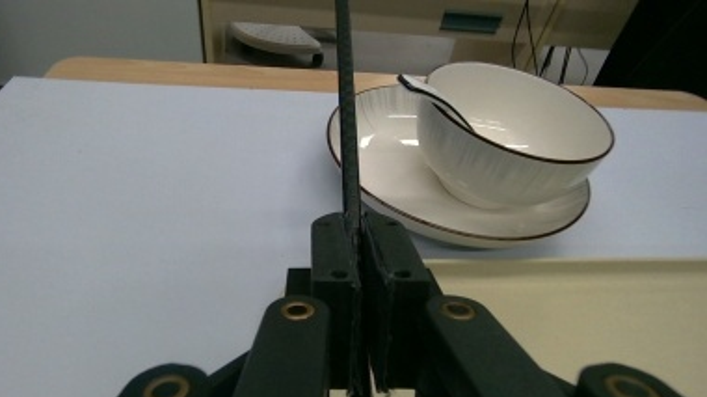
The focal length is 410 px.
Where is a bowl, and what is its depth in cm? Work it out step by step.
Location: (510, 163)
Edges: (419, 112), (592, 170)
Apparent span = √((592 − 419)² + (170 − 112)²) = 182 px
Actual span ≈ 9.9 cm
Distance = focal length × actual span / apparent span = 410 × 9.9 / 182 = 22.3 cm
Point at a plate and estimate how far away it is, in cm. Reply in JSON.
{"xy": [404, 192], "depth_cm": 27.9}
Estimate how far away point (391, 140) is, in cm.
32.2
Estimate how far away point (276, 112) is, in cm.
35.2
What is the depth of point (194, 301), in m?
0.21
